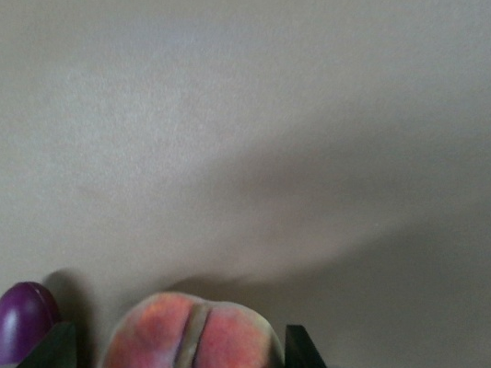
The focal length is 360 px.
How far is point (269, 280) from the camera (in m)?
0.181
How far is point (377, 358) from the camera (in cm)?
17.7
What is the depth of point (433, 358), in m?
0.173
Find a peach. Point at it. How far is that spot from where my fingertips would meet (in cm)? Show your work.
Where the fingertips would meet: at (183, 333), depth ≈ 16.4 cm
Peach: at (187, 359), depth ≈ 13.3 cm
Forward = object depth - fingertip depth = 13.3 - 16.4 = -3.1 cm
Right of the fingertips ≈ 0.4 cm
Down from the fingertips ≈ -0.1 cm
Distance = √(forward² + right² + down²) = √((-3.1)² + 0.4² + (-0.1)²) = 3.1 cm
